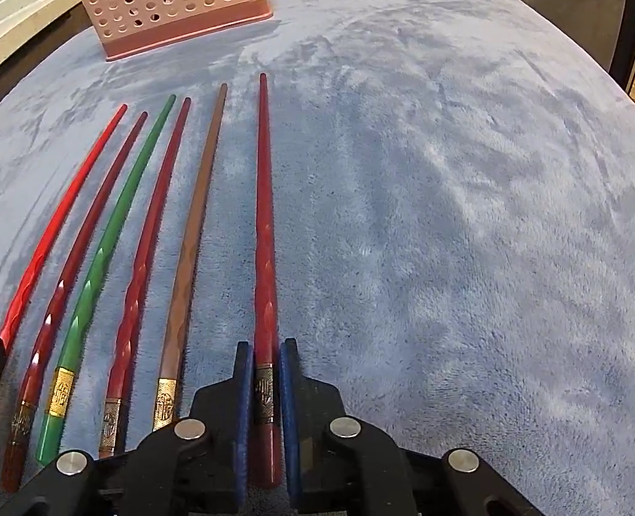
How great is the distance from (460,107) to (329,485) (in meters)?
0.205

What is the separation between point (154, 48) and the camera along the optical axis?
319mm

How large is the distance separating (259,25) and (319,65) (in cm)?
12.2

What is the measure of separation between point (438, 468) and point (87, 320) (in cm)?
13.9

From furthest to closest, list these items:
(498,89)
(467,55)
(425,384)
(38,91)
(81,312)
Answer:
(38,91) → (467,55) → (498,89) → (81,312) → (425,384)

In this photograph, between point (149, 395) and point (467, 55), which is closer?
point (149, 395)

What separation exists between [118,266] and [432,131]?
16.8 cm

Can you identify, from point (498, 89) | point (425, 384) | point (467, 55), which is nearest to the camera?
point (425, 384)

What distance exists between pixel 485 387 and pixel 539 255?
0.061 m

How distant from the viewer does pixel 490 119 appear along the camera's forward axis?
0.191 m

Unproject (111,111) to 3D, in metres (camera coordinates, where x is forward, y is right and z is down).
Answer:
(0.245, -0.154, -0.113)

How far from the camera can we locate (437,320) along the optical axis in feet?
0.416

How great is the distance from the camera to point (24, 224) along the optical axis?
0.182m

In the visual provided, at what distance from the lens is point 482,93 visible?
0.208 meters

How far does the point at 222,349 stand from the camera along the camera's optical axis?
12.8cm

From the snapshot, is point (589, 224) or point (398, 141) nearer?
point (589, 224)

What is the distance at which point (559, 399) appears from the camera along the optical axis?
104 millimetres

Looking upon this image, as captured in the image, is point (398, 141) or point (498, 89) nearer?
point (398, 141)

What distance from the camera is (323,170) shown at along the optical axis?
0.575ft

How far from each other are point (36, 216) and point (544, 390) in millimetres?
268

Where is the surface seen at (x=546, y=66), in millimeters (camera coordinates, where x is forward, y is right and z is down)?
(233, 185, -147)

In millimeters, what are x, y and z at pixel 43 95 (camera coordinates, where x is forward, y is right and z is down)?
(306, -289, -179)

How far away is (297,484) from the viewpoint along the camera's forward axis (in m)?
0.062
